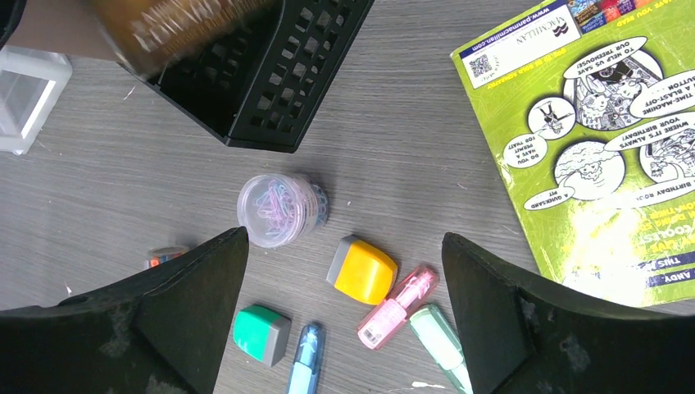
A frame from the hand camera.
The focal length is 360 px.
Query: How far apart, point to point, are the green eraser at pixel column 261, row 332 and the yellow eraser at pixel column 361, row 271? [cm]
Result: It's about 12.4cm.
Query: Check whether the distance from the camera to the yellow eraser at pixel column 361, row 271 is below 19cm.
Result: no
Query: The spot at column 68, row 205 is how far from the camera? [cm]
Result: It's 48.1cm away.
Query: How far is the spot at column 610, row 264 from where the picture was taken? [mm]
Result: Close to 217mm.
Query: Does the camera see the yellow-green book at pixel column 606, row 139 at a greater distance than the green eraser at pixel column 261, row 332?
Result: no
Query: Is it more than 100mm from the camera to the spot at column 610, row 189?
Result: yes
